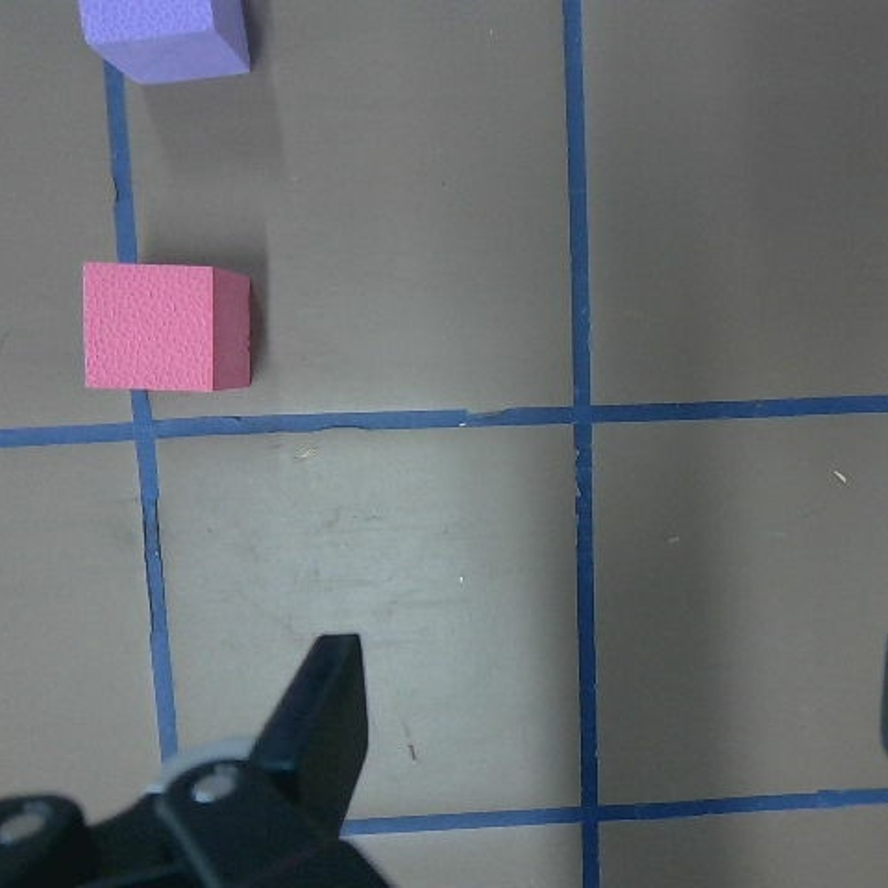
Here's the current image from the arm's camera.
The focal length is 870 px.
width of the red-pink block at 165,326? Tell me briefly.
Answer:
The estimated width of the red-pink block at 165,326 is 7.8 cm.
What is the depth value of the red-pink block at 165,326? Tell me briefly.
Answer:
Relative to the camera, the red-pink block at 165,326 sits at a depth of 40.8 cm.
